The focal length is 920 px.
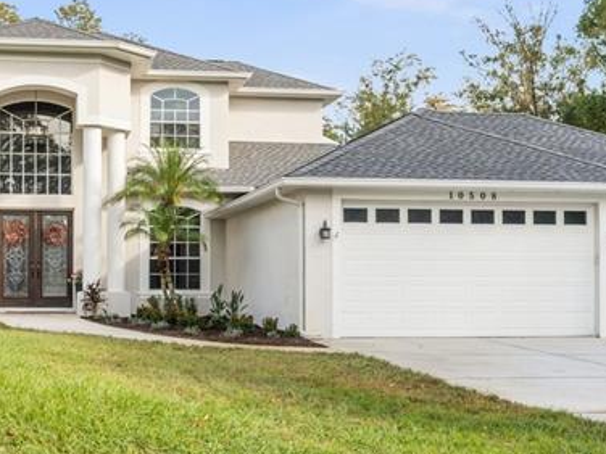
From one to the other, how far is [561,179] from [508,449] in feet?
34.5

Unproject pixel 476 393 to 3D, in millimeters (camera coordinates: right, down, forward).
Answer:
(1613, 1588, 8831)

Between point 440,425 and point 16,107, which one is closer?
point 440,425

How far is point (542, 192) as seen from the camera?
15.9 meters

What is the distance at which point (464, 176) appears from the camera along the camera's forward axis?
1556 cm

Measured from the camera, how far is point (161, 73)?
68.2 feet

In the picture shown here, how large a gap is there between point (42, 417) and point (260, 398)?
2237 mm

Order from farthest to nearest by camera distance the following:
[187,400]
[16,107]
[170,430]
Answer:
[16,107] → [187,400] → [170,430]

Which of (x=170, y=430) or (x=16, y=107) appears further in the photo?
(x=16, y=107)

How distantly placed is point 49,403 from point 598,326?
1229 cm

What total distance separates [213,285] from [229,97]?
4808 mm

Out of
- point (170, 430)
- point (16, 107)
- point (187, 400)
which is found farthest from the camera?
point (16, 107)

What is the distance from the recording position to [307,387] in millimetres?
8393

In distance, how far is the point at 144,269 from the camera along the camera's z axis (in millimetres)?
19838

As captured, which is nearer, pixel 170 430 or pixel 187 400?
pixel 170 430

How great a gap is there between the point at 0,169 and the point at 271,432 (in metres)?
15.3

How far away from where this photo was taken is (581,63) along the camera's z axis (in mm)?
33660

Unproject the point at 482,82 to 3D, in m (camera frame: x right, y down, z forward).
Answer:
(6.57, -5.33, 35.36)

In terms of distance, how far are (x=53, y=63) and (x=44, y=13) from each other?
16881 mm

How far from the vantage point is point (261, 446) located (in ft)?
18.3

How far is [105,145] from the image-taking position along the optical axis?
19.7 meters

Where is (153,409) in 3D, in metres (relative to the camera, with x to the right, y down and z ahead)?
(-1.02, 1.24, 6.09)

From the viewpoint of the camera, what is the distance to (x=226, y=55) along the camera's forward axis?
26.7 metres
